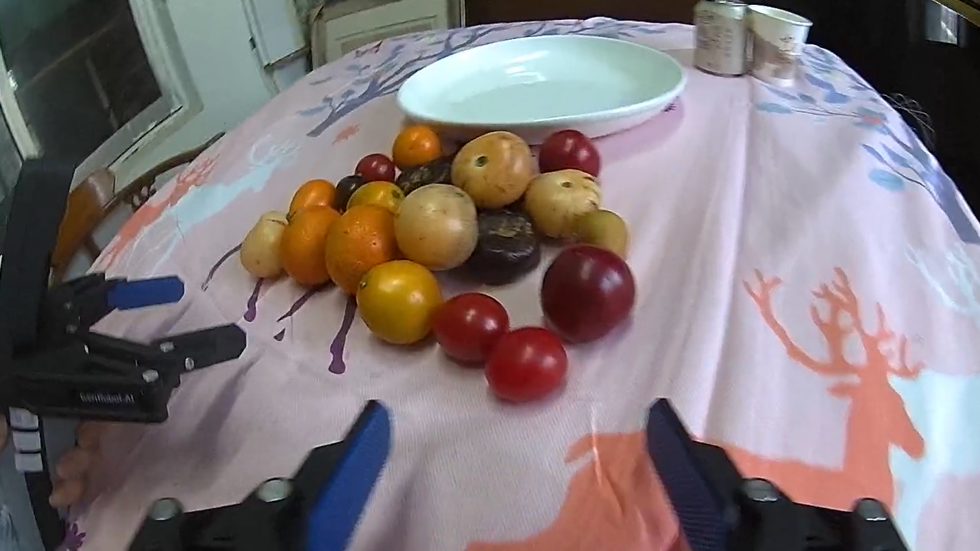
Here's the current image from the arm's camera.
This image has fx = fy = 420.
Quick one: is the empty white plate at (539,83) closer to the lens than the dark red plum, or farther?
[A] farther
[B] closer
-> A
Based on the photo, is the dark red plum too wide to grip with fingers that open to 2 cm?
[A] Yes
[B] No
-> A
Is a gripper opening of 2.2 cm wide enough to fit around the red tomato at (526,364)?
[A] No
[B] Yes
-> A
